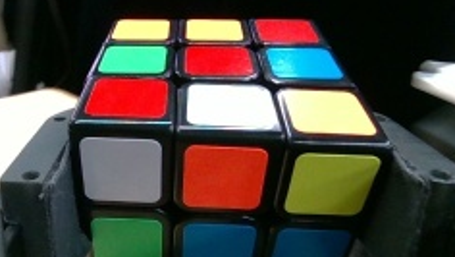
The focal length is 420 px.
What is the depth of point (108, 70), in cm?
9.7
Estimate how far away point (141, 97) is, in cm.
8.8
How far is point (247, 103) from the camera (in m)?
0.087
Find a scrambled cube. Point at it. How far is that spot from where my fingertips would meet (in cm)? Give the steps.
Where the fingertips would meet: pixel (209, 153), depth ≈ 11.2 cm
Scrambled cube: pixel (226, 178), depth ≈ 8.5 cm
Forward = object depth - fingertip depth = 8.5 - 11.2 = -2.7 cm
Right of the fingertips ≈ 0.1 cm
Down from the fingertips ≈ 0.4 cm
Distance = sqrt(forward^2 + right^2 + down^2) = sqrt((-2.7)^2 + 0.1^2 + 0.4^2) = 2.7 cm
